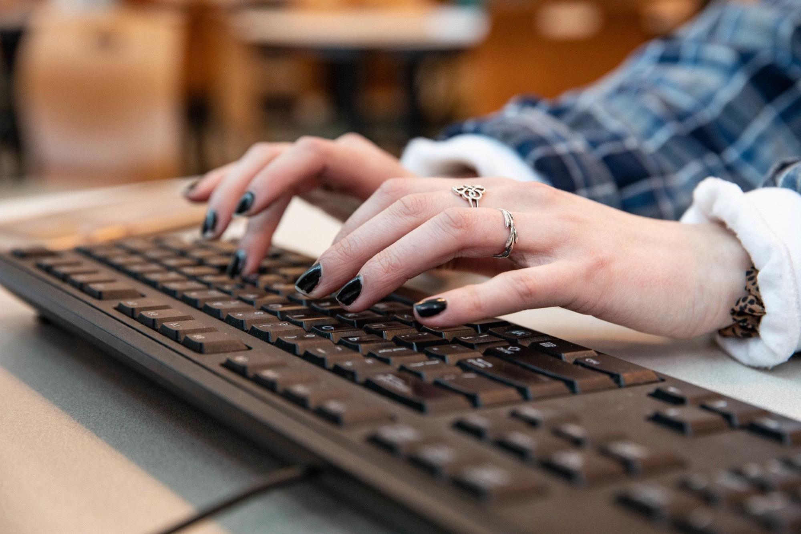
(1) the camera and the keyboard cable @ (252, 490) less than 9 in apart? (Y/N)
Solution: N.
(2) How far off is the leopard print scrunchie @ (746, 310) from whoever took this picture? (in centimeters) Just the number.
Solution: 48.6
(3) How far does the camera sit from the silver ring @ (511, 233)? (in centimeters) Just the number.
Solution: 47.4
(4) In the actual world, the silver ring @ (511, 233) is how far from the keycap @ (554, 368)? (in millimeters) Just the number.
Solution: 82
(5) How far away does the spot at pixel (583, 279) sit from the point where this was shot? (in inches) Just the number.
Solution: 18.4
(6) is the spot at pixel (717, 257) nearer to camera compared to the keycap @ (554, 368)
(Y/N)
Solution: N.
